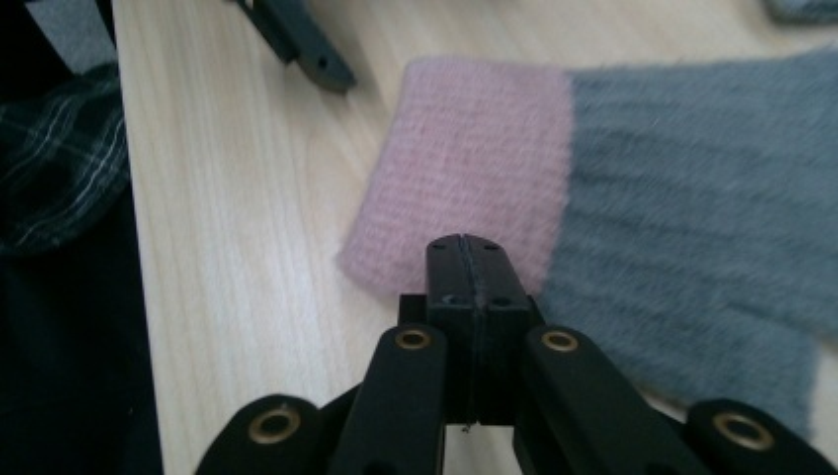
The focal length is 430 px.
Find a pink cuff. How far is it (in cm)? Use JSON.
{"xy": [465, 159], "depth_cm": 13.5}
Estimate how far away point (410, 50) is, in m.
0.160
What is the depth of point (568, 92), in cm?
14.2
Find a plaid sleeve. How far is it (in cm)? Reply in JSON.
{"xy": [58, 149], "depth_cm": 25.3}
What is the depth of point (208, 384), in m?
0.125
